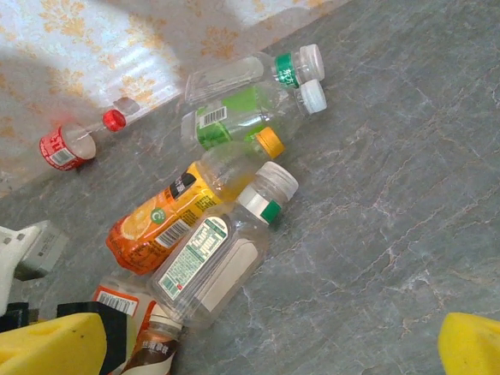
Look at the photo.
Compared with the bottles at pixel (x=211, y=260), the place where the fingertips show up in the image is lower.
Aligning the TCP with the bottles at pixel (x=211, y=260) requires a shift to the left.
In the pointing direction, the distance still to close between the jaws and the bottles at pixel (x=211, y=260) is 161 millimetres.
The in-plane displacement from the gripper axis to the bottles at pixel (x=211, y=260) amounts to 49 millimetres left and 93 millimetres down.
